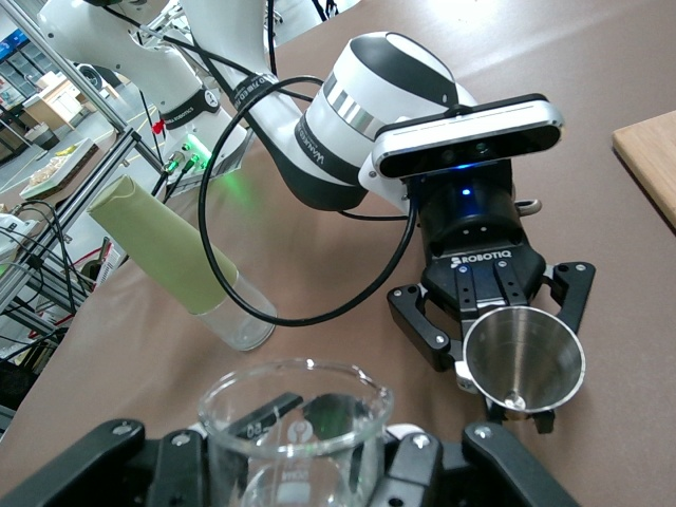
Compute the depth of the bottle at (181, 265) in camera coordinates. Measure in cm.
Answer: 40.3 cm
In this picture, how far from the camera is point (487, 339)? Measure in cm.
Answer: 22.3 cm
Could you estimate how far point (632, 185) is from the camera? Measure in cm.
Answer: 39.5 cm
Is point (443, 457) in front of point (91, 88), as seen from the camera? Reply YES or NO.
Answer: YES
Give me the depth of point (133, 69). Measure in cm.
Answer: 76.9 cm
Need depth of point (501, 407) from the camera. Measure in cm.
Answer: 20.8 cm
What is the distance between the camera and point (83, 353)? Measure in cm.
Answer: 65.4 cm
